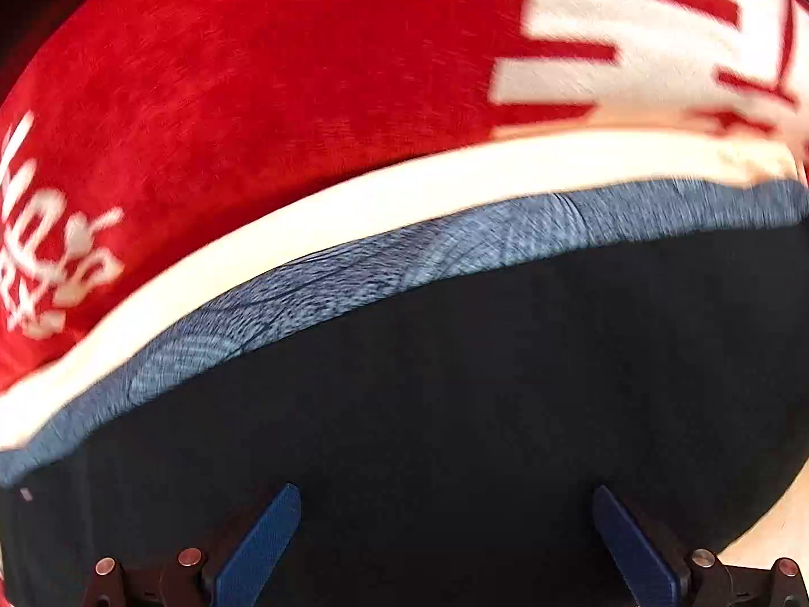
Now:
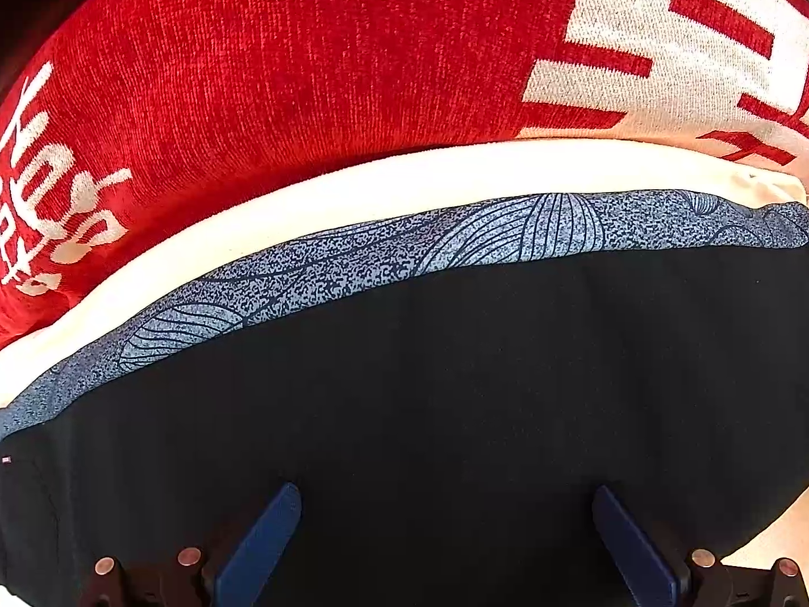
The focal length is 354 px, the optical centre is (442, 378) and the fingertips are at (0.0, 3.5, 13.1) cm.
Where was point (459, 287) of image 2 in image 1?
[445, 298]
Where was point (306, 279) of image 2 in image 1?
[296, 303]
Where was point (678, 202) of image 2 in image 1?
[662, 189]
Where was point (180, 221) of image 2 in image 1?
[172, 255]
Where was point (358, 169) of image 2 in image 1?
[338, 188]
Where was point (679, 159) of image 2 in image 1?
[663, 143]
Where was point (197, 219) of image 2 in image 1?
[189, 251]
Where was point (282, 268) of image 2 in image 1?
[273, 294]
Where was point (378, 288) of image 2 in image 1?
[365, 306]
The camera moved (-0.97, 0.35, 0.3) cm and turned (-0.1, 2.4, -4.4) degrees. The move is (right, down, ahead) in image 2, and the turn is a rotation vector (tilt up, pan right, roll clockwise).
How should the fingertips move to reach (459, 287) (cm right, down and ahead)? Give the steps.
Match in image 1: (445, 298)
Lens distortion: small
Without the rotation = (445, 298) rotated by (0.1, -2.4, 4.4) degrees = (436, 297)
Shift in x = 436 - 459 = -23 px
Pixels from centre = 436 - 442 = -6 px
Depth = (focal length * move right - pixels from centre * move ahead) / shift = (354 * (-0.97) - (-6) * 0.3) / (-23) = (-343.38 - (-1.8)) / (-23) = -341.58 / (-23) = 14.9 cm
Right of the camera = (x - centre x) * depth / focal length = (459 - 442) * 14.9 / 354 = 0.7 cm
Down from the camera = (y - centre y) * depth / focal length = (287 - 378) * 14.9 / 354 = -3.8 cm
Offset = (right, down, depth) - fingertips = (0.7, -3.8, 14.9) - (0.0, 3.5, 13.1) = (0.7, -7.3, 1.8) cm
Between the fingers? no
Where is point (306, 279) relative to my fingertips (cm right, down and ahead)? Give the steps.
Match in image 1: (296, 303)
Lens distortion: small
Without the rotation = (296, 303) rotated by (0.1, -2.4, 4.4) degrees = (285, 289)
Shift in x = 285 - 306 = -21 px
Pixels from centre = 285 - 442 = -157 px
Depth = (focal length * move right - pixels from centre * move ahead) / shift = (354 * (-0.97) - (-157) * 0.3) / (-21) = (-343.38 - (-47.1)) / (-21) = -296.28 / (-21) = 14.1 cm
Right of the camera ≈ -5.9 cm
Down from the camera ≈ -4.3 cm
Offset = (right, down, depth) - fingertips = (-5.9, -4.3, 14.1) - (0.0, 3.5, 13.1) = (-5.9, -7.8, 1.0) cm
Between the fingers? no
